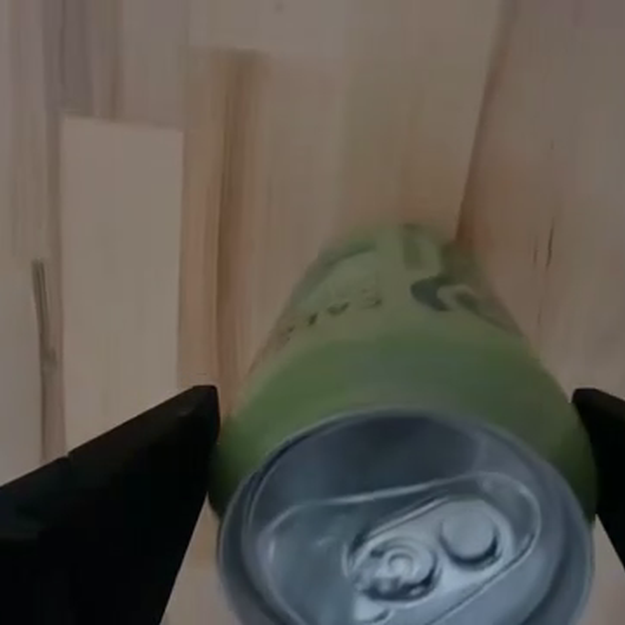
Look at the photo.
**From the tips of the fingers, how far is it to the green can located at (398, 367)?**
My estimate: 28 mm.

